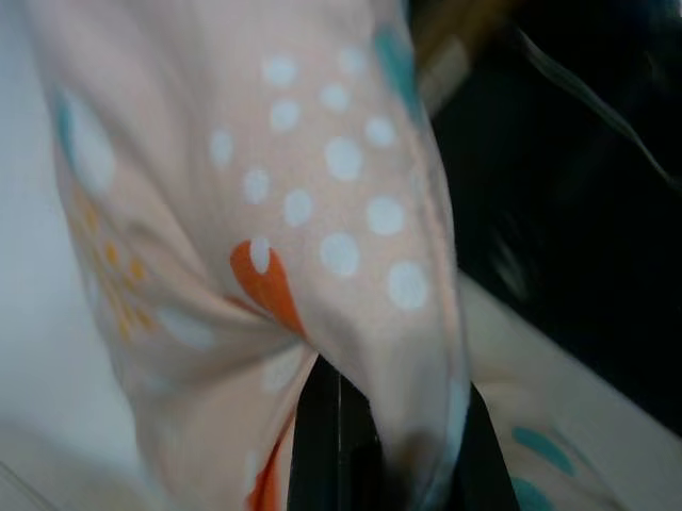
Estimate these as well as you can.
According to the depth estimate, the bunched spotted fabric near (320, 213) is 68 millimetres from the camera.
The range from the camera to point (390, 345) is 62 millimetres.
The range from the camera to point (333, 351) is 67 millimetres.
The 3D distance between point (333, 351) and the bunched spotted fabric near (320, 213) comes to 22 millimetres.
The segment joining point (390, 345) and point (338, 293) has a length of 11 millimetres.
